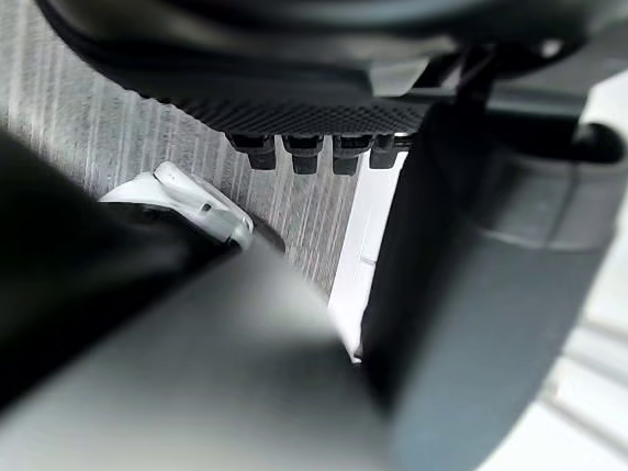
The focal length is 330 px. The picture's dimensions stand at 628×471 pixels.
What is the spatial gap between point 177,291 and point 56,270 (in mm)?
22

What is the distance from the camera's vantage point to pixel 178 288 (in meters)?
0.076

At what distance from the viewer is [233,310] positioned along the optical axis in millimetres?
73

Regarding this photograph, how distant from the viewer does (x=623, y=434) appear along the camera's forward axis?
22.9 cm

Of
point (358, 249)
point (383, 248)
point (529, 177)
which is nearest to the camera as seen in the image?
point (529, 177)

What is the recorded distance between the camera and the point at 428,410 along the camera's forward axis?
0.052m

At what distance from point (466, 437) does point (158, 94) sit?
0.276 ft

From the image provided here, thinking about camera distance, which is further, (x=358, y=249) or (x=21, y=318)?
(x=358, y=249)

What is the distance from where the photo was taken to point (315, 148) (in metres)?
0.116

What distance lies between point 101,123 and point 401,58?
0.633 m

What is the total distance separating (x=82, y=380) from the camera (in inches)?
2.15

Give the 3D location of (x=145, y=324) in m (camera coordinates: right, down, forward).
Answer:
(-0.034, 0.018, 0.066)

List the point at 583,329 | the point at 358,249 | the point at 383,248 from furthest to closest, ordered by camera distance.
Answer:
1. the point at 358,249
2. the point at 583,329
3. the point at 383,248

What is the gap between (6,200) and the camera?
0.063 meters

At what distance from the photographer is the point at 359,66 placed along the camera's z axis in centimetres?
5.0

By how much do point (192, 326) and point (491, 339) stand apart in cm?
5.7

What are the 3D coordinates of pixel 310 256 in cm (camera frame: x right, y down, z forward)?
(-0.8, 4.3, 69.2)

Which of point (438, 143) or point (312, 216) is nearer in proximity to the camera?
point (438, 143)

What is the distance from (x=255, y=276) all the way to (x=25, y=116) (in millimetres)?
687

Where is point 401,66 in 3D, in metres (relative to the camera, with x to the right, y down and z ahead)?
(0.013, -0.025, 0.049)

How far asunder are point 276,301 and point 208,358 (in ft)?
0.063

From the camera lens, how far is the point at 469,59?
0.047 meters

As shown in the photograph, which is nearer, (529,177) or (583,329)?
(529,177)
